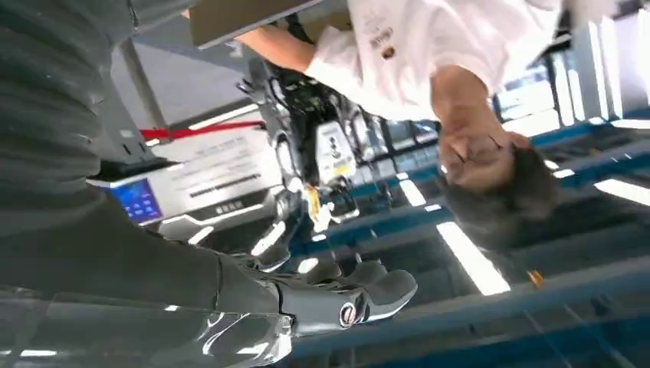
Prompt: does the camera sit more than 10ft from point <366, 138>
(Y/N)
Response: N

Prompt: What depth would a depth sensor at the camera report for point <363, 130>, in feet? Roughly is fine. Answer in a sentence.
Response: The estimated depth of point <363, 130> from the camera is 7ft.

